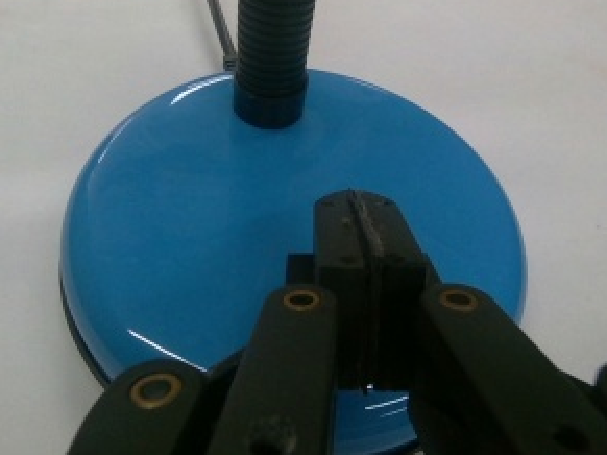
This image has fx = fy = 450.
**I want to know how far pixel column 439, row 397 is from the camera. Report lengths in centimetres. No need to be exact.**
7 cm

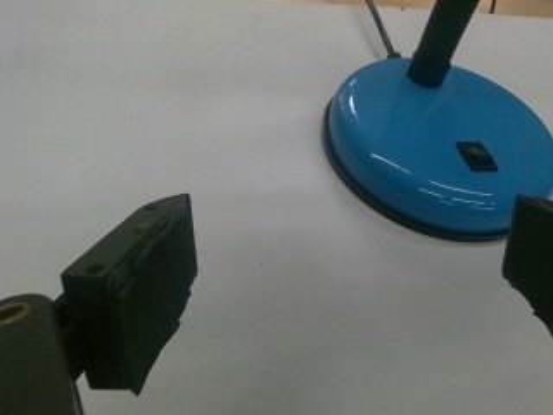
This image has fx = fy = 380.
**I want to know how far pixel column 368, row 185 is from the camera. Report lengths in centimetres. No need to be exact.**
19 cm

